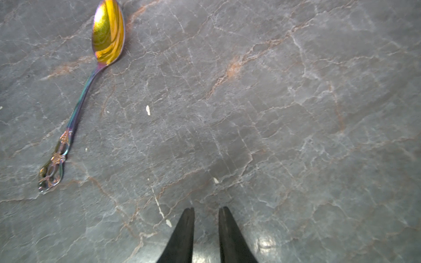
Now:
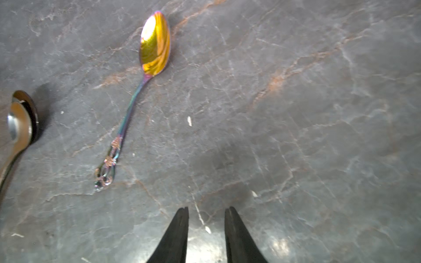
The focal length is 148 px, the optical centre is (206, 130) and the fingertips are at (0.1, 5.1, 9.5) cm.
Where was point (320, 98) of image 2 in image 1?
[275, 82]
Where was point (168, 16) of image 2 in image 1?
[125, 5]
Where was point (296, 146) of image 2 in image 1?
[255, 129]
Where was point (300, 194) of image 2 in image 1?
[260, 177]
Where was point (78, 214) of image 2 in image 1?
[18, 222]
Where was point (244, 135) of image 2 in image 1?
[205, 122]
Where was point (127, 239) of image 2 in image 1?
[78, 245]
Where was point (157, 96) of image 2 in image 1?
[113, 86]
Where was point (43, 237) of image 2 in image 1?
out of view
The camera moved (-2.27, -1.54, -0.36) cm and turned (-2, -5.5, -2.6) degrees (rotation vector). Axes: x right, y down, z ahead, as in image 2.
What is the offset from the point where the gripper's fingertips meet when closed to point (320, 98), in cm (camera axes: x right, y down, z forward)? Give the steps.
Match in image 1: (275, 82)
Lens distortion: small
Without the rotation = (275, 82) rotated by (2, 5.5, 2.6) degrees = (297, 77)
Shift in x = 297 - 320 = -23 px
Pixels from centre = 297 - 206 = 91 px
Depth = (focal length * move right - pixels from centre * move ahead) / shift = (148 * (-2.27) - 91 * (-0.36)) / (-23) = (-335.96 - (-32.76)) / (-23) = -303.2 / (-23) = 13.2 cm
Right of the camera ≈ 10.2 cm
Down from the camera ≈ -2.7 cm
From the fingertips = (right, down, depth) - fingertips = (10.2, -2.7, 13.2) - (0.1, 5.1, 9.5) = (10.1, -7.8, 3.7) cm
Would the fingertips close on that exact spot? no
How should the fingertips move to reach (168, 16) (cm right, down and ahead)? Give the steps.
Match in image 1: (125, 5)
Lens distortion: small
Without the rotation = (125, 5) rotated by (2, 5.5, 2.6) degrees = (146, -1)
Shift in x = 146 - 168 = -22 px
Pixels from centre = 146 - 206 = -60 px
Depth = (focal length * move right - pixels from centre * move ahead) / shift = (148 * (-2.27) - (-60) * (-0.36)) / (-22) = (-335.96 - 21.6) / (-22) = -357.56 / (-22) = 16.3 cm
Right of the camera ≈ -4.2 cm
Down from the camera ≈ -11.8 cm
From the fingertips = (right, down, depth) - fingertips = (-4.2, -11.8, 16.3) - (0.1, 5.1, 9.5) = (-4.3, -16.9, 6.8) cm
Would the fingertips close on that exact spot? no
